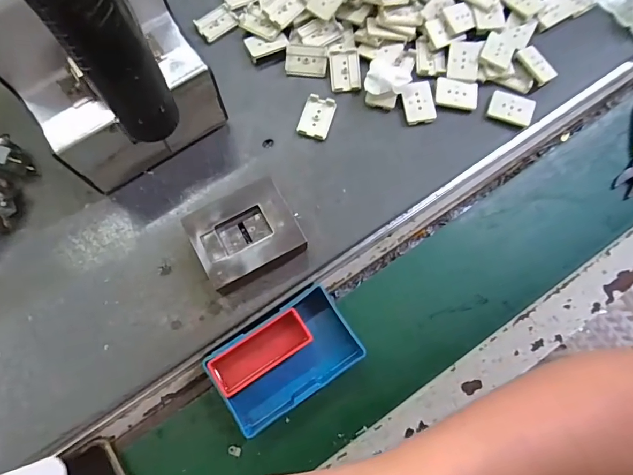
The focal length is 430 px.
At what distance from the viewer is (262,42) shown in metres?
0.401

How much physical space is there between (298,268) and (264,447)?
0.148 meters

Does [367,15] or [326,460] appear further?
[367,15]

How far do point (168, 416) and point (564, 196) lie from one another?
406 mm

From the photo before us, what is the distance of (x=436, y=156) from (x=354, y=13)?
0.155 metres

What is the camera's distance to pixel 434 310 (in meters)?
0.385

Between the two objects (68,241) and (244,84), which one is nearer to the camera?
(68,241)

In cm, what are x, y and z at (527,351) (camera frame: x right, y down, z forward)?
(18.1, 9.8, 37.1)

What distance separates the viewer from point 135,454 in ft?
1.119

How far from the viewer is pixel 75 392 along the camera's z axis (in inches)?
12.72

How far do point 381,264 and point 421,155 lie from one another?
10.6 cm

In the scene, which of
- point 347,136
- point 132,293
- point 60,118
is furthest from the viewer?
point 347,136

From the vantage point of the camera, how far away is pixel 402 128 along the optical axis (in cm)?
39.0

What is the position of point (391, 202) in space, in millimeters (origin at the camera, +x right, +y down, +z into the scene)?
(65, -30, 373)

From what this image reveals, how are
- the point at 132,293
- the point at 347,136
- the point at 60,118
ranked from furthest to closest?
the point at 347,136
the point at 132,293
the point at 60,118

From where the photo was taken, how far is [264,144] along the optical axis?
1.265 feet

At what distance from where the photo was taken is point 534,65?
0.393 m

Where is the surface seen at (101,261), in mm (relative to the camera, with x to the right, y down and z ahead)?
(-179, 20, 353)

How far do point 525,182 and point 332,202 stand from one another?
198 mm

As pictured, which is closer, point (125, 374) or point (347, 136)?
point (125, 374)

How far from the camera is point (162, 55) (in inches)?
12.29

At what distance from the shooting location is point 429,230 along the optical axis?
0.414 meters

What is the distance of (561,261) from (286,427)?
28.6cm
